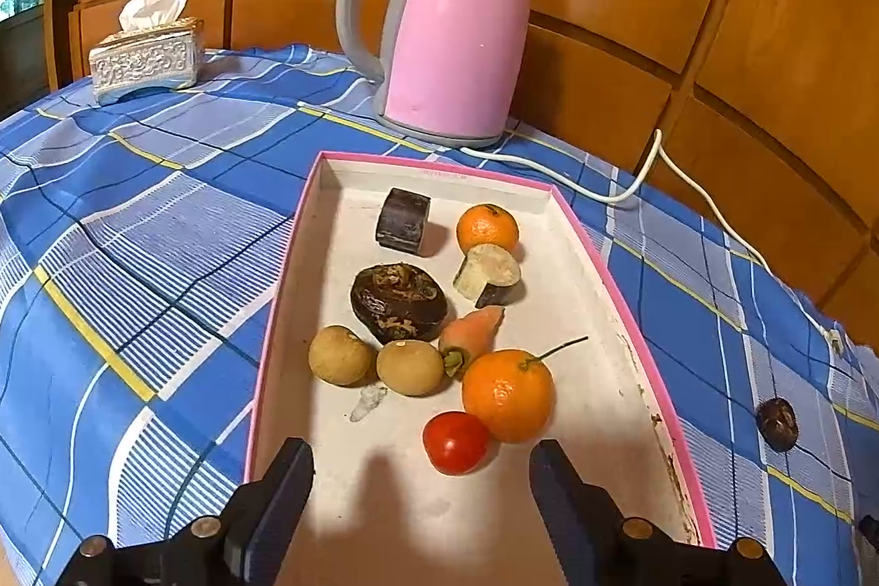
> depth check: the dark wrinkled fruit vs the tissue box, which is farther
the tissue box
> How wide does the dark block measure in inches?
1.1 inches
> Determine whether the small carrot or the pink kettle is closer to the camera.
the small carrot
> How broad is the red tomato in inches?
1.0 inches
> How far is the pink-rimmed white tray from where the picture was taken in inches?
8.1 inches
